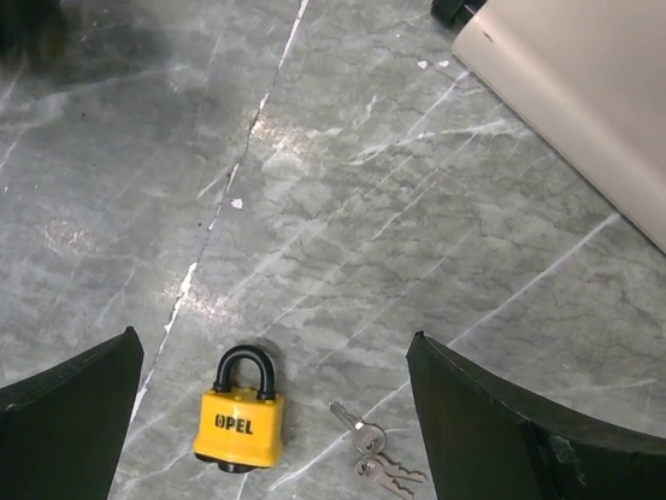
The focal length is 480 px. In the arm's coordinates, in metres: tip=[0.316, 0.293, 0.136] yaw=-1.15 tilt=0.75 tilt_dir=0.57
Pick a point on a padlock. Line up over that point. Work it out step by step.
Padlock: at (239, 434)
Where the gripper would land: (312, 290)
Error right in the image ≈ -0.037 m
Error up in the image ≈ -0.075 m
Image right, in the arm's axes = (cos(yaw), sin(yaw)) = (cos(-1.15), sin(-1.15)) = (0.408, -0.913)
Image up, in the arm's axes = (-sin(yaw), cos(yaw)) = (0.913, 0.408)
Move = error right × image right + error up × image up = -0.037 × (0.408, -0.913) + (-0.075) × (0.913, 0.408) = (-0.084, 0.003) m
Goal = tip + move = (0.316, 0.293) + (-0.084, 0.003) = (0.232, 0.296) m
Length of the move = √((-0.084)² + 0.003²) = 0.084 m
Already lined up (within 0.02 m)? 0.084 ≥ 0.02, so no
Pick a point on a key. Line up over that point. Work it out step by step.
Key: at (370, 470)
Where the gripper would land: (312, 290)
Error right in the image ≈ 0.035 m
Error up in the image ≈ -0.106 m
Image right, in the arm's axes = (cos(yaw), sin(yaw)) = (cos(-1.15), sin(-1.15)) = (0.408, -0.913)
Image up, in the arm's axes = (-sin(yaw), cos(yaw)) = (0.913, 0.408)
Move = error right × image right + error up × image up = 0.035 × (0.408, -0.913) + (-0.106) × (0.913, 0.408) = (-0.082, -0.075) m
Goal = tip + move = (0.316, 0.293) + (-0.082, -0.075) = (0.234, 0.218) m
Length of the move = √((-0.082)² + (-0.075)²) = 0.111 m
Already lined up (within 0.02 m)? 0.111 ≥ 0.02, so no
